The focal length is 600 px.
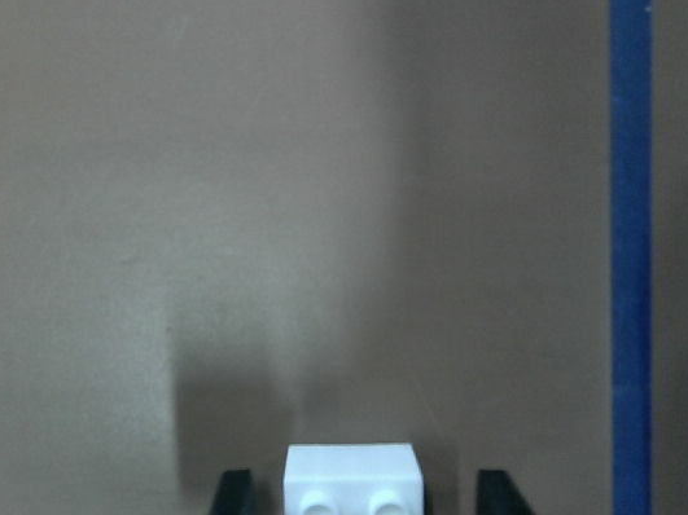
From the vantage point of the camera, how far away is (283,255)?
156 millimetres

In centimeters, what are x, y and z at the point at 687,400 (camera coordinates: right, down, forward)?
(9.2, 3.8, 16.2)

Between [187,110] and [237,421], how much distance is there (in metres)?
0.08

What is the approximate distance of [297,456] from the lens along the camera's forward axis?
15.5cm

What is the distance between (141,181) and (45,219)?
0.03 m

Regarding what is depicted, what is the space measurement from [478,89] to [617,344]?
0.250ft

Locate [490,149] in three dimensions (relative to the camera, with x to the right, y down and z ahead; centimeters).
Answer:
(3.7, -2.7, 15.4)

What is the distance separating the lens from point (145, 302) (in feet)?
0.51

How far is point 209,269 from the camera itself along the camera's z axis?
0.16m

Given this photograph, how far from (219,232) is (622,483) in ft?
0.42

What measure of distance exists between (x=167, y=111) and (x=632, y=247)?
12.4cm

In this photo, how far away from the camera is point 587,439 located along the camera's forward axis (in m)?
0.16

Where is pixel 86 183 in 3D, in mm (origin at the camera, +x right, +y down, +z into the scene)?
(-66, -19, 153)

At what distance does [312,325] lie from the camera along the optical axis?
158 millimetres

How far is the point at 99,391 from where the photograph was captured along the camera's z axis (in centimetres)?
15.8

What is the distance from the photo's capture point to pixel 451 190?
6.11 inches

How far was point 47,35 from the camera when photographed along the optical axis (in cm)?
14.9

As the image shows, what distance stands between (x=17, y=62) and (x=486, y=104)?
0.12 m
